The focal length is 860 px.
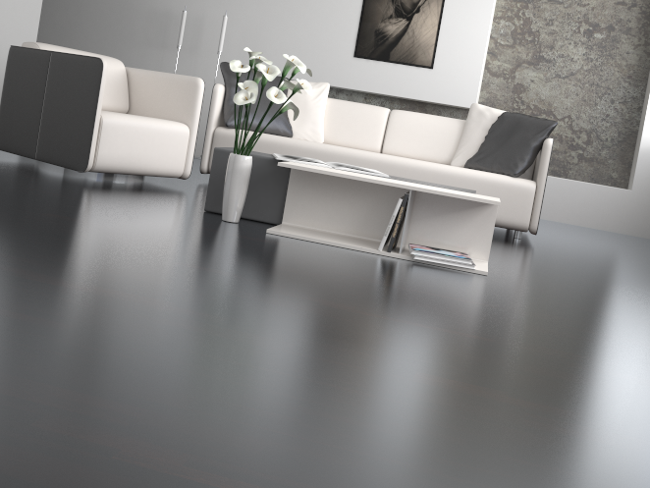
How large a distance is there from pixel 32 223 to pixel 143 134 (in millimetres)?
1795

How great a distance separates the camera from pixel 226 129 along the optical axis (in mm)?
5697

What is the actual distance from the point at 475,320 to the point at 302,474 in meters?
1.45

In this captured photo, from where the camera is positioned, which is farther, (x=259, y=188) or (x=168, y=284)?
(x=259, y=188)

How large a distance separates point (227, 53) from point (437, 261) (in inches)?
200

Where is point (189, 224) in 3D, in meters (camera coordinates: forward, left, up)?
(3.67, 0.58, 0.08)

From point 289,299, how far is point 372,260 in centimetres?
107

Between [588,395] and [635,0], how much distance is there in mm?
6471

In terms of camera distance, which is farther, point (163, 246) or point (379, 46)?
point (379, 46)

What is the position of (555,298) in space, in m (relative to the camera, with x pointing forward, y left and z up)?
(3.34, -0.88, -0.21)

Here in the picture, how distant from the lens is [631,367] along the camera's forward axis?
7.84ft

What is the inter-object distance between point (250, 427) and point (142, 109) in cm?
412

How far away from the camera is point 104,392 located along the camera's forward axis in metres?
1.51

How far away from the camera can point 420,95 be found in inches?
307

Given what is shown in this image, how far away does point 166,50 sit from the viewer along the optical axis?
8305 mm

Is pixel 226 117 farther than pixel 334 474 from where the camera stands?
Yes

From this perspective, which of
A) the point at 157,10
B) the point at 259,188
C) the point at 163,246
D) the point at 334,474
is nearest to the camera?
the point at 334,474

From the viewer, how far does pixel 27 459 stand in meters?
1.20

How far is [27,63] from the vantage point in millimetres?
4832

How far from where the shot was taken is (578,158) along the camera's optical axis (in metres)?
7.82

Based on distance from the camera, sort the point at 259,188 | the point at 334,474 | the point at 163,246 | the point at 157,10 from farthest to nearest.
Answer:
1. the point at 157,10
2. the point at 259,188
3. the point at 163,246
4. the point at 334,474

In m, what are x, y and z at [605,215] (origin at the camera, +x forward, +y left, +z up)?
(7.55, -2.45, 0.25)

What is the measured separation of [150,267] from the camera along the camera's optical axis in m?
2.63
